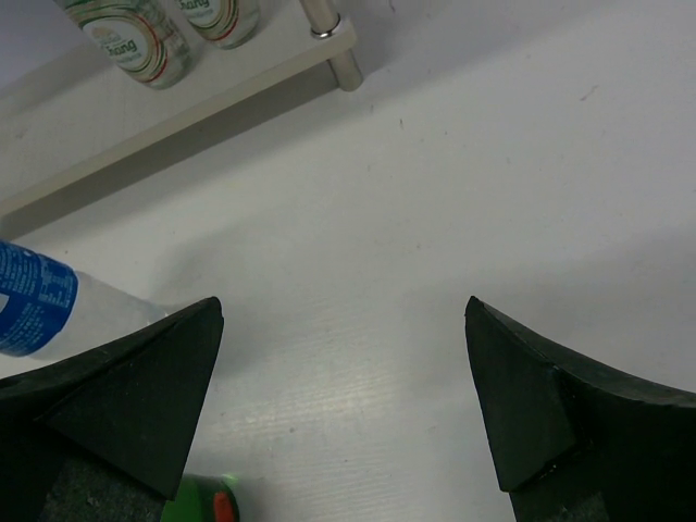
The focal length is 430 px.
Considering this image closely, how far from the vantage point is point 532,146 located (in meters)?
0.327

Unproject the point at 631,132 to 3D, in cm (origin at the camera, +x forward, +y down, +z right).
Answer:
(30.6, -9.2, 19.9)

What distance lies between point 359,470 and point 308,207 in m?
0.211

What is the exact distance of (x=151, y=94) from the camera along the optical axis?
0.406m

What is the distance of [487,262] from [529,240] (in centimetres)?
3.2

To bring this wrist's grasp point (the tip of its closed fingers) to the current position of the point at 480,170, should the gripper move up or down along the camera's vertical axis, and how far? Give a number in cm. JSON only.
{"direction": "up", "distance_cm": 8.8}

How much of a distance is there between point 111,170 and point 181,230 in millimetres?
151

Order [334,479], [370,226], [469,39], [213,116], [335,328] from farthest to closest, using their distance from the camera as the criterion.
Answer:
[213,116]
[469,39]
[370,226]
[335,328]
[334,479]

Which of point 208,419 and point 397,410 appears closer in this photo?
point 397,410

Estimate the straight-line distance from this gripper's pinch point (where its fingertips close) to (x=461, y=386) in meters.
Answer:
0.160

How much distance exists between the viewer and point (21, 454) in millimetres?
63

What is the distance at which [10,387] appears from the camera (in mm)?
73

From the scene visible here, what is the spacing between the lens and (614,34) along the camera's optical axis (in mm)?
343

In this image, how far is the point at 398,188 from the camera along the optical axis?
1.149ft

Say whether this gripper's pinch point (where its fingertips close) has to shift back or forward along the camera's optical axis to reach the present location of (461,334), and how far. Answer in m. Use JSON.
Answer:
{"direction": "forward", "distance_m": 0.140}

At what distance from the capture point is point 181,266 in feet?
1.289

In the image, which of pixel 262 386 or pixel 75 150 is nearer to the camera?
pixel 262 386

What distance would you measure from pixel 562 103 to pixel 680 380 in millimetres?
213

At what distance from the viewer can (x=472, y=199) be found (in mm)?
325

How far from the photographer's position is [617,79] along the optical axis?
1.071 feet

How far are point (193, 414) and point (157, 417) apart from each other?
0.022 metres

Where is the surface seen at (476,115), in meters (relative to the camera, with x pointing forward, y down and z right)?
(0.354, -0.119, 0.100)

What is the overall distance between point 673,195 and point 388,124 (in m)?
0.222

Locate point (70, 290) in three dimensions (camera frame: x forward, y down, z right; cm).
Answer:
(28.2, 2.2, -19.2)

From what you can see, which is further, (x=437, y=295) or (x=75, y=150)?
(x=75, y=150)

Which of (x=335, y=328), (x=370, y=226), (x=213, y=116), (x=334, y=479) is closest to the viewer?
(x=334, y=479)

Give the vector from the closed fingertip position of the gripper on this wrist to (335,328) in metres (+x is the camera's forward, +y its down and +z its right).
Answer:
(0.170, 0.034, -0.011)
